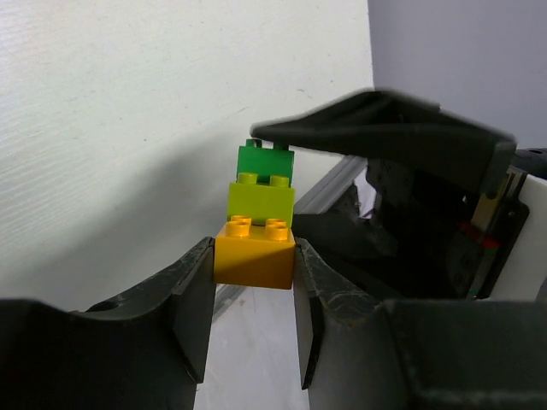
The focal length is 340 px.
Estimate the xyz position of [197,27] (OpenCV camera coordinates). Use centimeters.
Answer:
(-6.5, -16.6, 30.7)

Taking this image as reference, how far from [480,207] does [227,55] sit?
0.925ft

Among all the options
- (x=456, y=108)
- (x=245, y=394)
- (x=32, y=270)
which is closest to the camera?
(x=32, y=270)

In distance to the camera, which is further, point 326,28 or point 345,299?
point 326,28

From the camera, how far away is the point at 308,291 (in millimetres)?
86

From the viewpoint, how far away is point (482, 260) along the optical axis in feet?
0.47

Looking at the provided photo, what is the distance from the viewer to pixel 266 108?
1.312 ft

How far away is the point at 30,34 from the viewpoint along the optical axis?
21.2 cm

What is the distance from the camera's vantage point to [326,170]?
1.762ft

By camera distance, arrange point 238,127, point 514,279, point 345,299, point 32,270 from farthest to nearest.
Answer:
point 238,127
point 32,270
point 514,279
point 345,299

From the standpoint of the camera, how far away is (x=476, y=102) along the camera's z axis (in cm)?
58.5

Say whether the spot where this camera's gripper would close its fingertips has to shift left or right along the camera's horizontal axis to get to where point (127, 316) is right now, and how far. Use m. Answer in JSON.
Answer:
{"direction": "left", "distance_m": 0.020}

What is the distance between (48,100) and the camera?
22.5cm

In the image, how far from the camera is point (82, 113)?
243 millimetres

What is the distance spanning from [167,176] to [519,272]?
0.27 metres

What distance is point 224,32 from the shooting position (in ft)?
1.09

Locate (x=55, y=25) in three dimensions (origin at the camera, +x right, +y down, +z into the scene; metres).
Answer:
(-0.141, -0.122, 0.222)

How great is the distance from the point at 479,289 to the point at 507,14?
0.54 m

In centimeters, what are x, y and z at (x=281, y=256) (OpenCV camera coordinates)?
(0.6, 2.0, 13.7)

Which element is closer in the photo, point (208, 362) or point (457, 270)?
point (457, 270)

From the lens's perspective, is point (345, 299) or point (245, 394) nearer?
point (345, 299)

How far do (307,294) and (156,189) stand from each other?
24.4cm

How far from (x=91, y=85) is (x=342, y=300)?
0.25 metres

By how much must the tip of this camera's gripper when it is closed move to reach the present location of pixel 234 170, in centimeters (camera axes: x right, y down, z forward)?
(-3.1, -5.9, 22.5)

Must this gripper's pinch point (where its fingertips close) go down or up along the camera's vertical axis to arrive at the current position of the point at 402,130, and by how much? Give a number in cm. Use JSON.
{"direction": "up", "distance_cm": 5.1}

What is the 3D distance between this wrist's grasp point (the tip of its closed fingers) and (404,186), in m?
0.10

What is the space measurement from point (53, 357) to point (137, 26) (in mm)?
287
